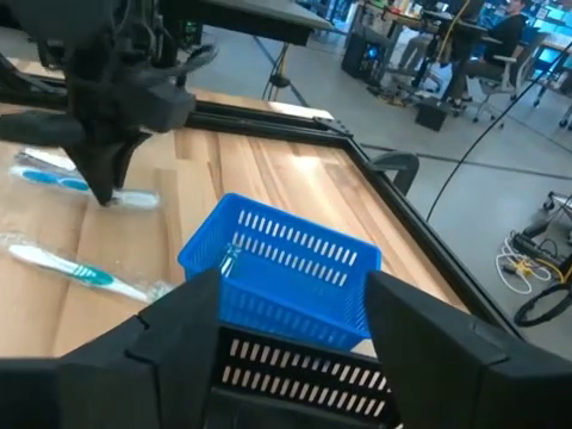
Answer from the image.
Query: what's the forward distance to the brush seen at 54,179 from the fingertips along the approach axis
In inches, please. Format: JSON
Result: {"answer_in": 11.9}
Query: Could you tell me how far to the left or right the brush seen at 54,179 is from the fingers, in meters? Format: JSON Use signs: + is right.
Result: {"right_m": -0.235}
